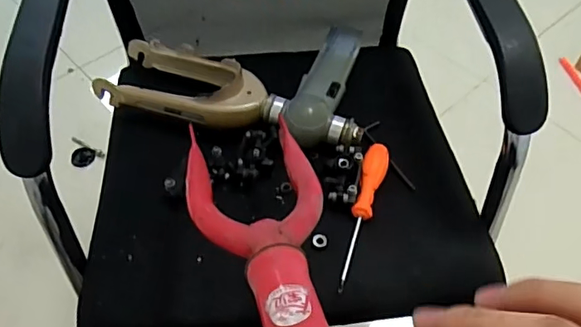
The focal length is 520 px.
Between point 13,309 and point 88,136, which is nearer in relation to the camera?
point 13,309

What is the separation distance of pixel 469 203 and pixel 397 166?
99 millimetres

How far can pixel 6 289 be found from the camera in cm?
106.6

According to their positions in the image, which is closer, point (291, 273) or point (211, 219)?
point (291, 273)

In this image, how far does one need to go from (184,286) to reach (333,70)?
1.195ft

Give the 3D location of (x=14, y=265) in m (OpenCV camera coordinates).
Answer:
(-0.577, 0.213, 1.081)

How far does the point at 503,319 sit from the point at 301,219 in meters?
0.260

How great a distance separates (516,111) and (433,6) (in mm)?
875

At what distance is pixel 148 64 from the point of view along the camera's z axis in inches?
30.81

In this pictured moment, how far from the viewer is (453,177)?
67.1 centimetres

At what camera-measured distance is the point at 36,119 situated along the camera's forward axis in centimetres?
49.4

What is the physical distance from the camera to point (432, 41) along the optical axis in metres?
1.336

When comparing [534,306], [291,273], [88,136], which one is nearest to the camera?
[534,306]

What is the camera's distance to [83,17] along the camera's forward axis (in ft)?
4.760

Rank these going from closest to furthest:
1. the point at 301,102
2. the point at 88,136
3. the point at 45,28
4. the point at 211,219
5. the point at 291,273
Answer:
the point at 291,273 < the point at 211,219 < the point at 45,28 < the point at 301,102 < the point at 88,136

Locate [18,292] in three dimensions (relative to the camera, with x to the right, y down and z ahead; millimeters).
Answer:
(-563, 267, 1070)

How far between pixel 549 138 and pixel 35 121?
109.2cm

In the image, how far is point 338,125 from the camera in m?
0.673

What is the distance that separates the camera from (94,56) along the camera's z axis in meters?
1.519

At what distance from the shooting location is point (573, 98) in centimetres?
137.9

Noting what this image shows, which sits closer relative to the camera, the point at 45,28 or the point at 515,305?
the point at 515,305

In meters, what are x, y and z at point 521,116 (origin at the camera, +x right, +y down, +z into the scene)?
(0.232, -0.047, 0.518)

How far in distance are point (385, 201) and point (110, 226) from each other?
334 millimetres
